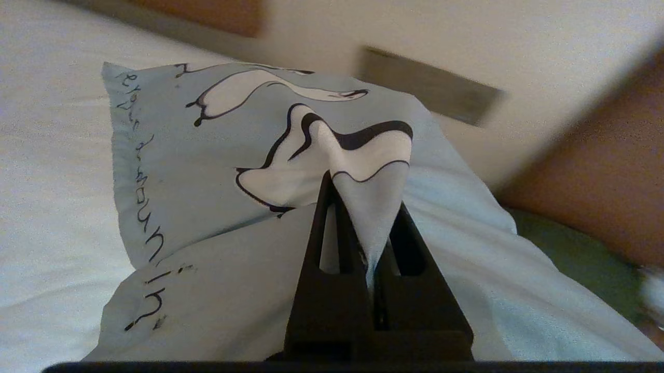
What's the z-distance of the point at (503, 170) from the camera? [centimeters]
79.0 centimeters
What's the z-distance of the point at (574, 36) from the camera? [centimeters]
51.6 centimeters
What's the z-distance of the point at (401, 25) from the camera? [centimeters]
60.4 centimeters
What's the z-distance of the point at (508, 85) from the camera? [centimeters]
61.3 centimeters
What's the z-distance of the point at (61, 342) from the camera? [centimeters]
46.9 centimeters
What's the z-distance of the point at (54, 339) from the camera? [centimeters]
46.9 centimeters
